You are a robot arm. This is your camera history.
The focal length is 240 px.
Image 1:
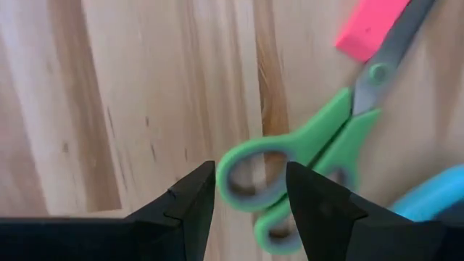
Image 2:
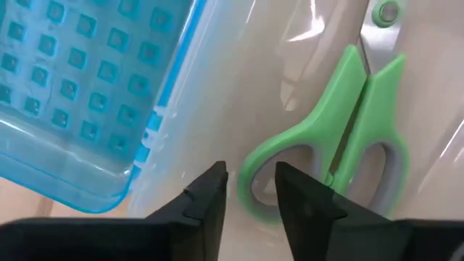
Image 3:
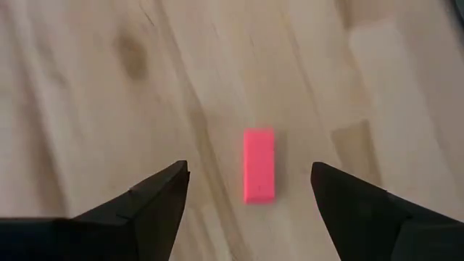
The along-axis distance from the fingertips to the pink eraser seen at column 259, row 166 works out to 4.7 cm.
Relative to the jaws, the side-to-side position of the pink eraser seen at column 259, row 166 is 0.7 cm to the right.
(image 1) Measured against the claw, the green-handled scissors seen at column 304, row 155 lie right.
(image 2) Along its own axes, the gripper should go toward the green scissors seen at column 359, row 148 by 4.6 cm to the right and 1.3 cm up.
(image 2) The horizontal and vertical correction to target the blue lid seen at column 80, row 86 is 9.1 cm to the left and 3.6 cm up.
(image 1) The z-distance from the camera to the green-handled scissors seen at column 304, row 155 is 13.3 cm.
